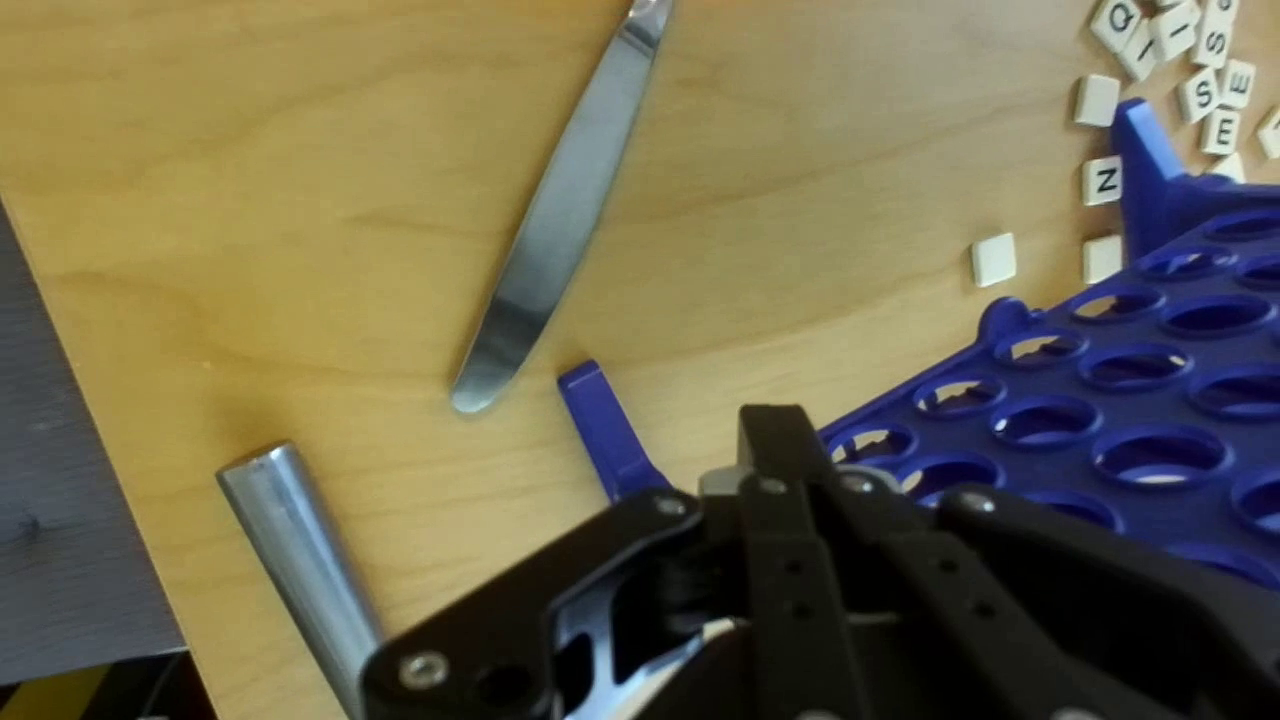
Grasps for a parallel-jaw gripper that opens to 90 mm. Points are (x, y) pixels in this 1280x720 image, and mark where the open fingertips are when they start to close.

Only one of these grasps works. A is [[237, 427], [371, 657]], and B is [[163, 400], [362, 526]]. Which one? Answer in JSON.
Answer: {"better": "A", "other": "slips"}

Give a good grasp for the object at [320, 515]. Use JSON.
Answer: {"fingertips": [[238, 577], [376, 520]]}

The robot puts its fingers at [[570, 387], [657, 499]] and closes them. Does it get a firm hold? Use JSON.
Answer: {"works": false, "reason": "slips"}

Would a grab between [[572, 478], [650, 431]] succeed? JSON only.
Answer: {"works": true}

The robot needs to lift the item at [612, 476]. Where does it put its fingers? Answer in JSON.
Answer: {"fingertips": [[544, 443], [645, 393]]}

